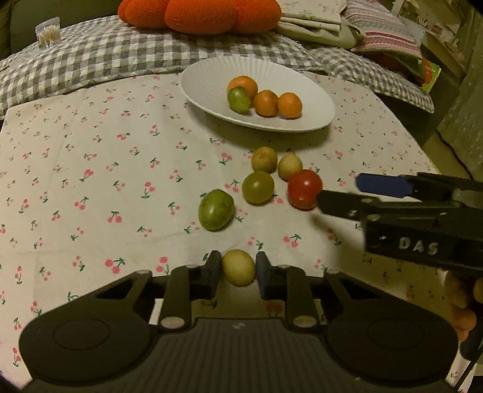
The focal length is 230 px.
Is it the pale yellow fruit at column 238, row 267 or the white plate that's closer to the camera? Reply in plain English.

Between the pale yellow fruit at column 238, row 267 and the white plate, the one that comes first in depth is the pale yellow fruit.

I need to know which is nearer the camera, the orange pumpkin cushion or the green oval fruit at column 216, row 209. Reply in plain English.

Comparing how far the orange pumpkin cushion and the green oval fruit at column 216, row 209 are from the camera, the nearer is the green oval fruit.

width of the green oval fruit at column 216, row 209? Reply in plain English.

The green oval fruit at column 216, row 209 has a width of 3.0 cm.

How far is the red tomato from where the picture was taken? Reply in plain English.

Looking through the camera, the red tomato is about 19.7 cm away.

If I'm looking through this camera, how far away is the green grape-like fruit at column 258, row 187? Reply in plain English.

From where the picture was taken, the green grape-like fruit at column 258, row 187 is about 19.8 cm away.

